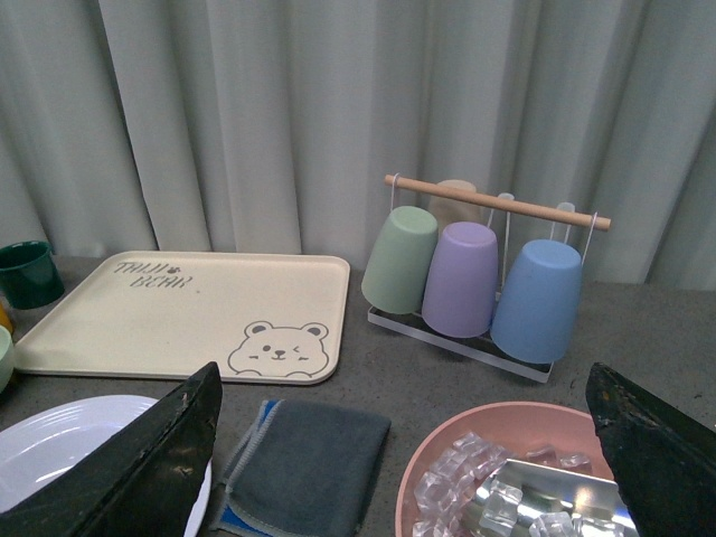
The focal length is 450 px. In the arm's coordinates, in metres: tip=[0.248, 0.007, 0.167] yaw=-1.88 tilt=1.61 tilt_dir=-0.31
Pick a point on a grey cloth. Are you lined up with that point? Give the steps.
Grey cloth: pixel (299, 476)
Spot straight below the gripper: below the picture
Error right in the picture ~ -0.063 m
Error up in the picture ~ 0.172 m
Picture right, in the arm's axes = (cos(yaw), sin(yaw)) = (cos(-1.88), sin(-1.88)) = (-0.304, -0.953)
Picture up, in the arm's axes = (-sin(yaw), cos(yaw)) = (0.953, -0.304)
Move = error right * picture right + error up * picture up = -0.063 * (-0.304, -0.953) + 0.172 * (0.953, -0.304) = (0.183, 0.008) m
Goal = tip + move = (0.248, 0.007) + (0.183, 0.008) = (0.431, 0.015) m
Distance to move = sqrt(0.183**2 + 0.008**2) = 0.183 m
Lined up (within 0.02 m)? 0.183 >= 0.02, so no
